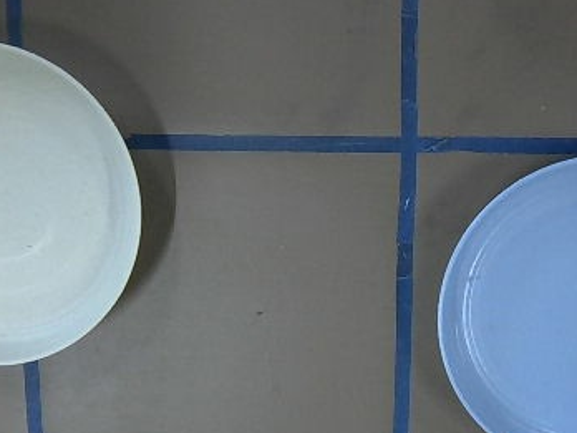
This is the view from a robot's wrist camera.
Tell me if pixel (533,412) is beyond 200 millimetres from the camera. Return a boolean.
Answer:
True
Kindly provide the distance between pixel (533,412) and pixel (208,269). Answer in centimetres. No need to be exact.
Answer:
Approx. 23 centimetres.
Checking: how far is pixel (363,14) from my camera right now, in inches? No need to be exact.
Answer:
Approx. 19 inches.
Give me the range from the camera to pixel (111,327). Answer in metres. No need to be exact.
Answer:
Approx. 0.52 metres.
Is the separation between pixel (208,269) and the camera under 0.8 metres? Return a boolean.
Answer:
True
